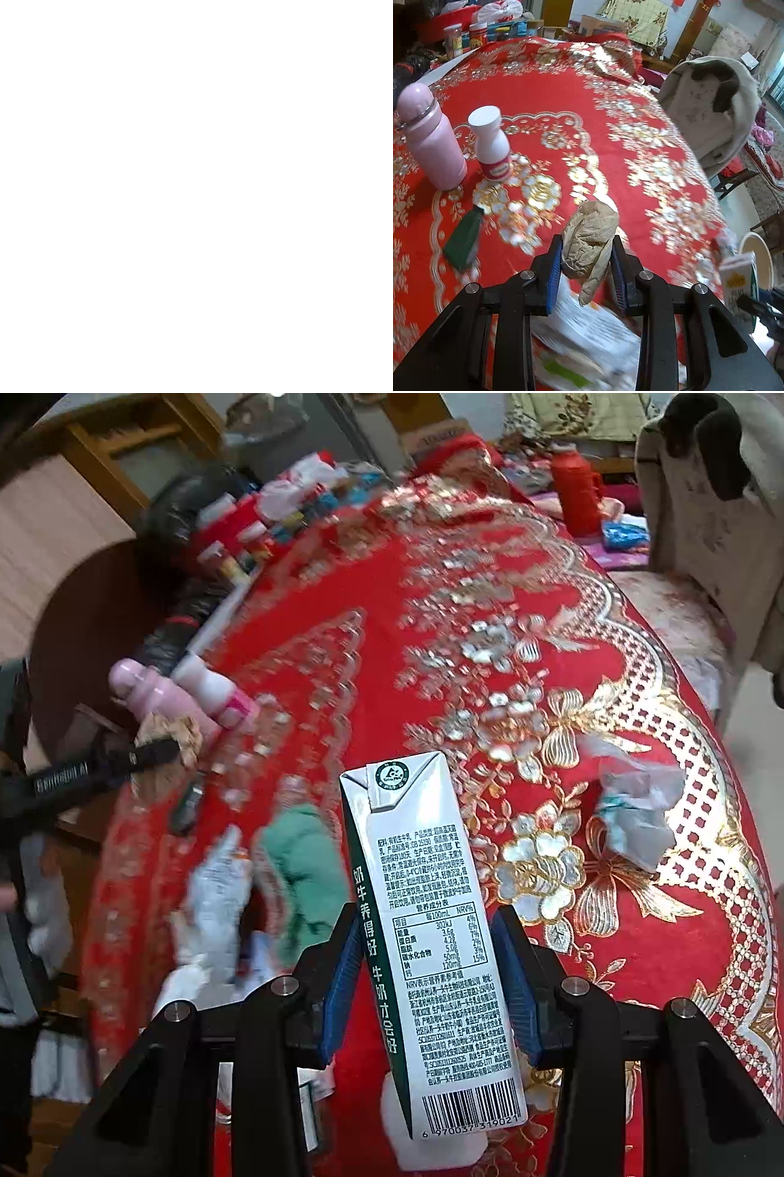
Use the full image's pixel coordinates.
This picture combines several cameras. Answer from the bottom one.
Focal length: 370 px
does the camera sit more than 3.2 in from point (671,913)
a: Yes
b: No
a
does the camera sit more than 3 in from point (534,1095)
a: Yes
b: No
a
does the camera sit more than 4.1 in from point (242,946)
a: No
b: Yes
b
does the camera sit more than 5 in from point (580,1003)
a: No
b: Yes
a
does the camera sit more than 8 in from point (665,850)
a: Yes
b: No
b
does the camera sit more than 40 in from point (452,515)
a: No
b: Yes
a
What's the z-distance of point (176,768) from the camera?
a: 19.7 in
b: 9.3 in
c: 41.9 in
b
